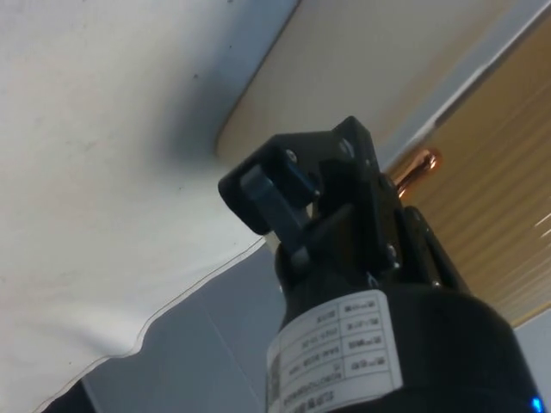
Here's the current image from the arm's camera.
From where the picture was taken, the surface at (119,29) is about 0.302 m away.
From the lens, the surface at (267,45) is about 0.387 m away.
Weighing the surface at (44,263) against the surface at (102,309) for camera distance, the nearer is the surface at (44,263).
The real-world distance between the surface at (40,103) and the surface at (119,29) is approximately 0.065 m.
As the crow flies, the surface at (267,45) to the surface at (512,146) is 0.189 m.
